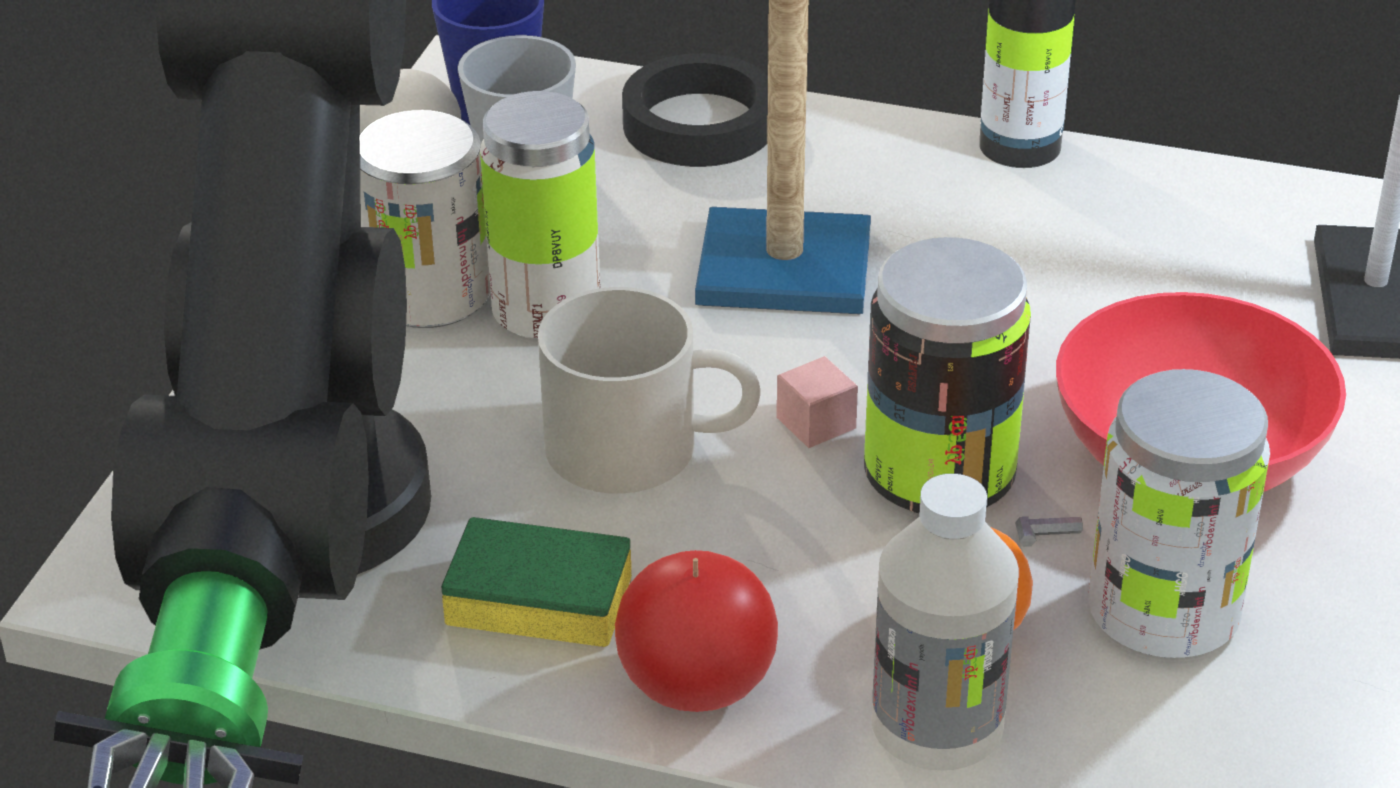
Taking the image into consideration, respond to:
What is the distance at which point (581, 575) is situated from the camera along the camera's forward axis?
1286mm

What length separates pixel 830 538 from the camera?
1.348 m

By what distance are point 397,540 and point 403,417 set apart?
0.080m

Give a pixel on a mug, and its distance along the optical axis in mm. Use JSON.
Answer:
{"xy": [631, 411], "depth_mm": 1343}

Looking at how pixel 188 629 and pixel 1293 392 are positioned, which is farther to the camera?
pixel 1293 392

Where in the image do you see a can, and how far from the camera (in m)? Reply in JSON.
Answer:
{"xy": [429, 210], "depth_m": 1.439}

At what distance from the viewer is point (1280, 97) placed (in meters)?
2.933

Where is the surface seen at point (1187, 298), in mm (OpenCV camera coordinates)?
(275, -54, 1424)

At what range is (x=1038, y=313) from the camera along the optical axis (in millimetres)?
1502

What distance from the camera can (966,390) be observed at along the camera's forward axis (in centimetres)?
129.9

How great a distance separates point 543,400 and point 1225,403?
37.2 centimetres

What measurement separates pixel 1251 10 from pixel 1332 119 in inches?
9.93

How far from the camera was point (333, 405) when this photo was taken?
1.221 m

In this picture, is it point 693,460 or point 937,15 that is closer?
point 693,460

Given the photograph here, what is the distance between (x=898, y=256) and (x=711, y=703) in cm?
26.2

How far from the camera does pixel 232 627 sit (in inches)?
44.99

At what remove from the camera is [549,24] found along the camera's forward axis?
3.077 m

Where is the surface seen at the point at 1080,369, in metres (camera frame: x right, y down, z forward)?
(0.212, -0.014, 1.405)

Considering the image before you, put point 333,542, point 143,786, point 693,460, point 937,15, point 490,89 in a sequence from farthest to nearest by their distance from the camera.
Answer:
point 937,15, point 490,89, point 693,460, point 333,542, point 143,786
